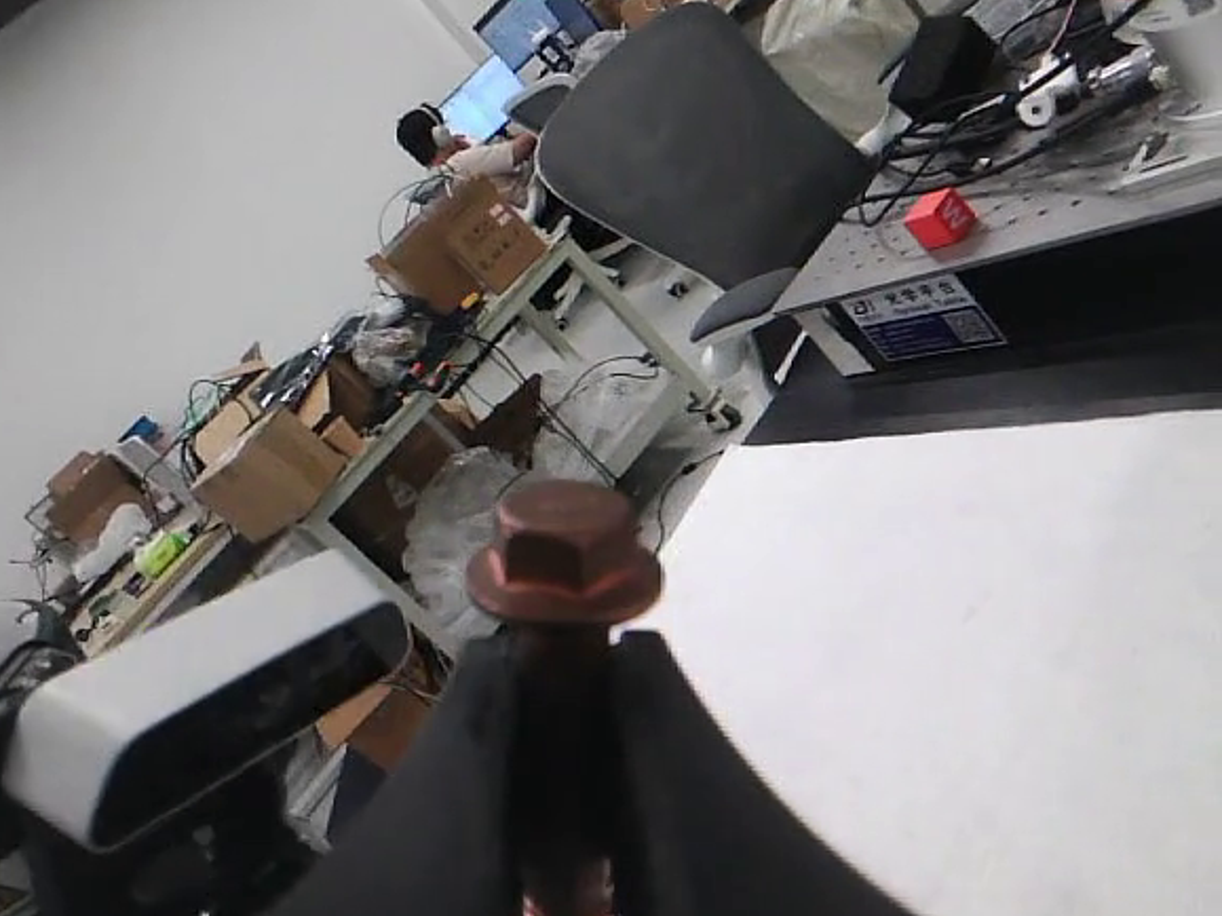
Does a 0.48 ft opening suffice to grasp the cardboard box near (273, 478) across its width? Write 1 for yes and 0 for no.

0

